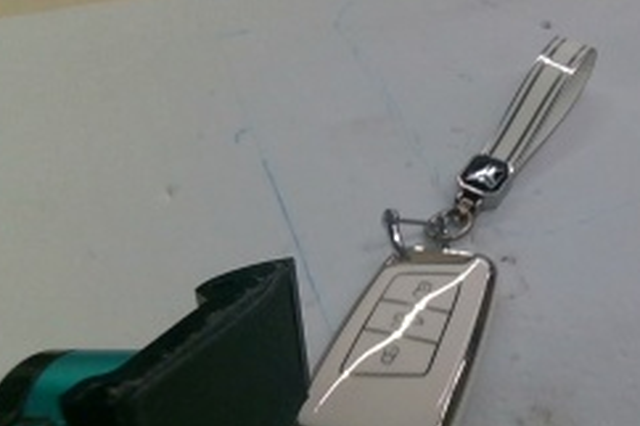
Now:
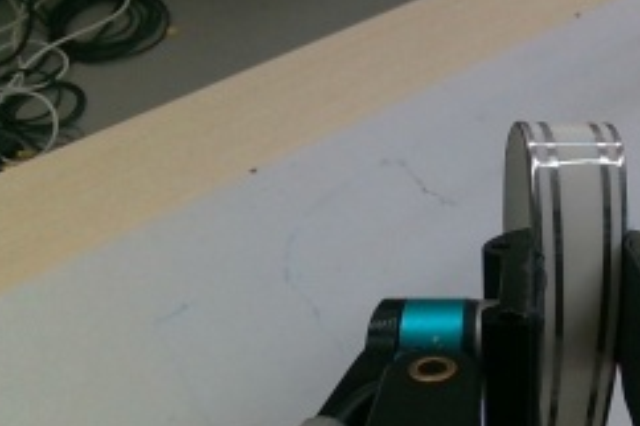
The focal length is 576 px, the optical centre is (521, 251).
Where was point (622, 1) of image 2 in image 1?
out of view
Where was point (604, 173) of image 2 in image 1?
moved
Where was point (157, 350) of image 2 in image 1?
[213, 53]
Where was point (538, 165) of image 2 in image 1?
moved
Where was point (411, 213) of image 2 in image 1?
[455, 5]
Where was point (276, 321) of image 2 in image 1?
[319, 51]
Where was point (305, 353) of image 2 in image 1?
[338, 73]
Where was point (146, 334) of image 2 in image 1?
[207, 43]
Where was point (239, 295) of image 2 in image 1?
[292, 31]
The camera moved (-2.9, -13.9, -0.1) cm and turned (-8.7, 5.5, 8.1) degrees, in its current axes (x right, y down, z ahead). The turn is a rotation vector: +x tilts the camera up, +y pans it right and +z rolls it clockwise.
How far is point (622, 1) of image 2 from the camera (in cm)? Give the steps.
In image 1: out of view, so can't triangulate
Depth by eye ≈ 34.5 cm
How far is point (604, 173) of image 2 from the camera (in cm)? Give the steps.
In image 1: it moved, so can't triangulate
Depth by eye ≈ 9.9 cm
